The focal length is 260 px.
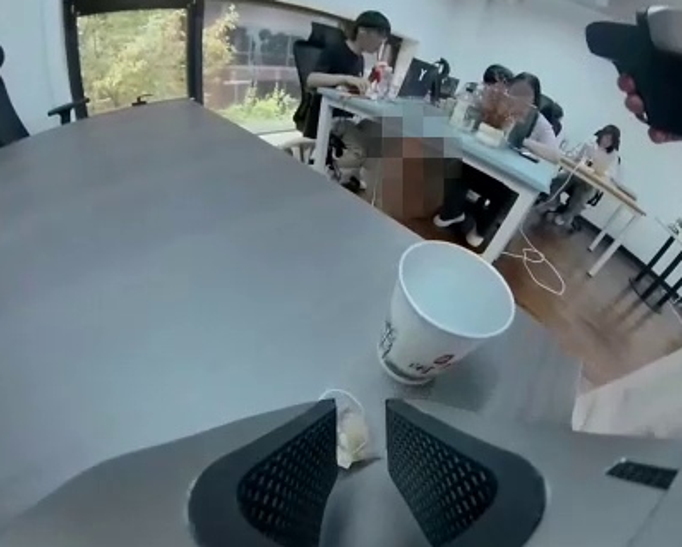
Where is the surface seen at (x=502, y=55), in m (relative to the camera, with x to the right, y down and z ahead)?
(2.063, -2.879, 2.390)

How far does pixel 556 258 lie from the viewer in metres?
1.78

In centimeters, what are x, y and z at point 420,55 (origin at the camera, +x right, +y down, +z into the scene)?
(96.5, -278.5, 260.8)

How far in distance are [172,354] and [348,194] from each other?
285 mm

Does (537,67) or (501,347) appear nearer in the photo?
(501,347)

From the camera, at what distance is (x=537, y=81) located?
38.68 inches

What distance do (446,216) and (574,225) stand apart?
220.0cm

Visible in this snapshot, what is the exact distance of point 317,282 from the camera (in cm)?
22.7

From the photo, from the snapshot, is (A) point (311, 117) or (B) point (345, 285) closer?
(B) point (345, 285)

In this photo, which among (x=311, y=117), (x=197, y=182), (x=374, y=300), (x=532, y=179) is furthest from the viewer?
(x=311, y=117)

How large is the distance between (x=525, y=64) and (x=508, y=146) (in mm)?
2940

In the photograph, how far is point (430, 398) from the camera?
0.16 meters

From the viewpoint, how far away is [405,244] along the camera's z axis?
11.35 inches

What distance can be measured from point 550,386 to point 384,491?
169 mm

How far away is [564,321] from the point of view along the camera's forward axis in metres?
1.26

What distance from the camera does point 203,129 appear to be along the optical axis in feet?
1.56

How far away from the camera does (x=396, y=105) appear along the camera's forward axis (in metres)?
1.10

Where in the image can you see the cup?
[439,314]
